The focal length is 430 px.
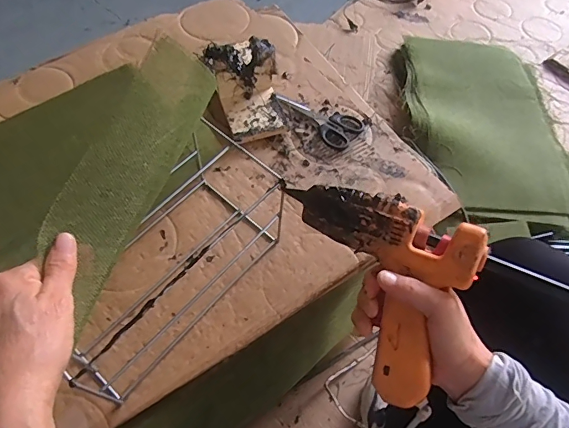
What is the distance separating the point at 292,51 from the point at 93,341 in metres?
0.524

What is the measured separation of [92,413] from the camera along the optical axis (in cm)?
44.0

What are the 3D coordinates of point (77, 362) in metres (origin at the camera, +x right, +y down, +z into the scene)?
(-0.221, 0.159, 0.463)

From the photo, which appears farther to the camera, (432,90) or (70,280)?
(432,90)

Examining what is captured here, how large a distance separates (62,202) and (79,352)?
0.231m

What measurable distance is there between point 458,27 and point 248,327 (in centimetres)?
122.9

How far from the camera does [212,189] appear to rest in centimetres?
58.0

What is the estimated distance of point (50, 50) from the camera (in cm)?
124.1

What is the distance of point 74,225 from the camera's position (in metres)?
0.325

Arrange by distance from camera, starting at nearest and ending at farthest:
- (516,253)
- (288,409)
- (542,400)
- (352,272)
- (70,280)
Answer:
(70,280), (542,400), (516,253), (352,272), (288,409)

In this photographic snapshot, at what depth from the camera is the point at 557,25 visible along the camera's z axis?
1.323 meters

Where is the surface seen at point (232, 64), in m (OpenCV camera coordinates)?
(-0.072, -0.207, 0.603)

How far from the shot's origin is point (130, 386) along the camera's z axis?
45.7cm

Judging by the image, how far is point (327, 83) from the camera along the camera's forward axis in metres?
0.684

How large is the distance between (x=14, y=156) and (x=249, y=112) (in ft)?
1.089

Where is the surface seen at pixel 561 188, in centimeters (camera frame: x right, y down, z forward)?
(61.2, -5.7, 95.9)

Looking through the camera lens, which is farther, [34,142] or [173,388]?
[34,142]

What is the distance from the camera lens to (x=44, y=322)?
269 mm

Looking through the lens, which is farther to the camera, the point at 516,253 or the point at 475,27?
the point at 475,27

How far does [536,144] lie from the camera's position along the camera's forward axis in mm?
1015

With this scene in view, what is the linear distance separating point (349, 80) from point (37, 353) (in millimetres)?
1048

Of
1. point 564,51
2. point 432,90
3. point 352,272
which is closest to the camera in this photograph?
point 352,272

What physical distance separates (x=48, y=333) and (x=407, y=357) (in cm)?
26.6
